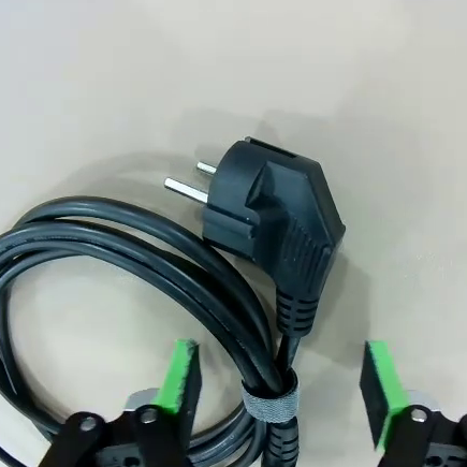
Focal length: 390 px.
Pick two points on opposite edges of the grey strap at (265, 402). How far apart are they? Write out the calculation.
Actual size ≈ 2.1 cm
Endpoints: (245, 406), (299, 396)
Size in the image = √((299 − 245)² + (406 − 396)²) = 55 px
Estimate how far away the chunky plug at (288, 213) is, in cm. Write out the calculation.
Actual size ≈ 3.2 cm
Endpoints: (239, 255), (325, 182)
Size in the image = √((325 − 239)² + (255 − 182)²) = 113 px
Distance = focal length × actual size / size in the image = 390 × 3.2 / 113 = 11.0 cm
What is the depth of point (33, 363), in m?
0.158
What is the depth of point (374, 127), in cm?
12.5
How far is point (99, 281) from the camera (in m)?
0.144
